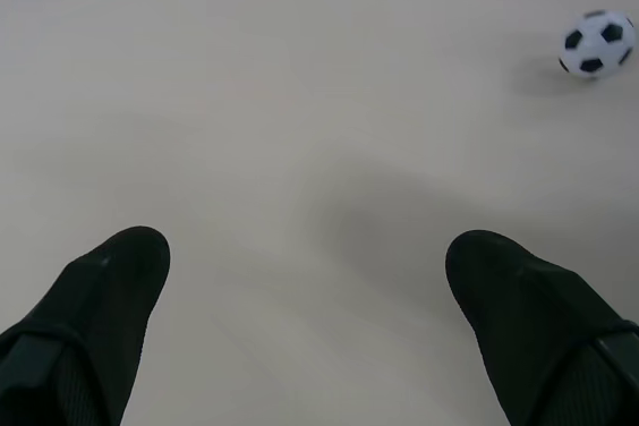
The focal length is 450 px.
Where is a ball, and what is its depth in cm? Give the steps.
Position in the image: (597, 43)
Opposite edges: (576, 26), (621, 65)
Size in pixels = √((621 − 576)² + (65 − 26)²) = 60 px
True size ≈ 2.2 cm
Depth = focal length × true size ÷ size in pixels = 450 × 2.2 ÷ 60 = 16.5 cm
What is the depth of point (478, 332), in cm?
8.9
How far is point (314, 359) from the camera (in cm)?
13.2
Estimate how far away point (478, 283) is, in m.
0.090
